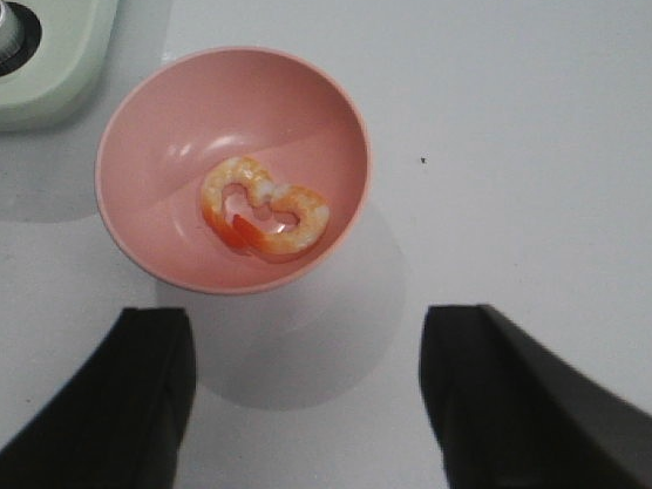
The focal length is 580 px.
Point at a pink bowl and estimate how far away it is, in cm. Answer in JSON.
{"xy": [218, 104], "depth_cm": 32.5}
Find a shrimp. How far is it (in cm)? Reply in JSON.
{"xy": [299, 201], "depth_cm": 31.6}
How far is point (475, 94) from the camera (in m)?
0.362
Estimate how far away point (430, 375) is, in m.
0.105
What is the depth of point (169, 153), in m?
0.323
